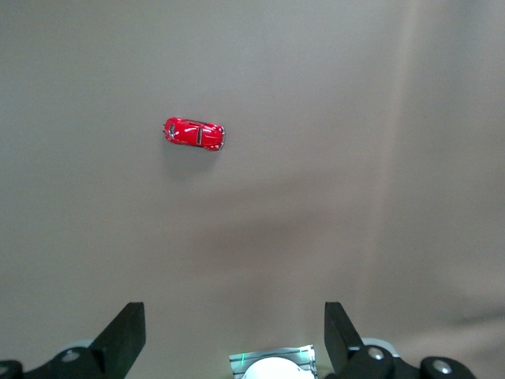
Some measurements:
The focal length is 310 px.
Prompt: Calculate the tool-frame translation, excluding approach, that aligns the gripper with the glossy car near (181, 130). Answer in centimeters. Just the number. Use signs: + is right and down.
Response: -11.9, -13.9

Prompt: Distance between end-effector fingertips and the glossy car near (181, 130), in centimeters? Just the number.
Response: 43.0

